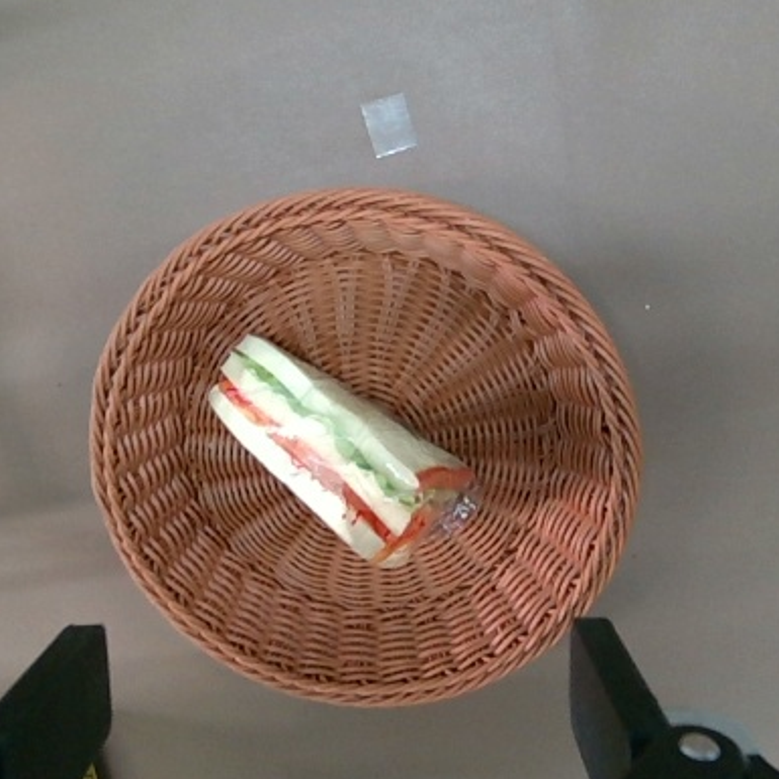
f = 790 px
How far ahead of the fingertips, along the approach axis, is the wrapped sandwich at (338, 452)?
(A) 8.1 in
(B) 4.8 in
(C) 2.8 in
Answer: (A) 8.1 in
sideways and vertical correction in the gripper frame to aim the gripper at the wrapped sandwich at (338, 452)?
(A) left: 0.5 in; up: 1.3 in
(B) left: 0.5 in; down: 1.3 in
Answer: (B) left: 0.5 in; down: 1.3 in
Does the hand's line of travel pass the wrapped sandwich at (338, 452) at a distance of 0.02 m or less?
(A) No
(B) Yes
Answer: (A) No
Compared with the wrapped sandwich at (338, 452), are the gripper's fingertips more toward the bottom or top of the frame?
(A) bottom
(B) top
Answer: (A) bottom
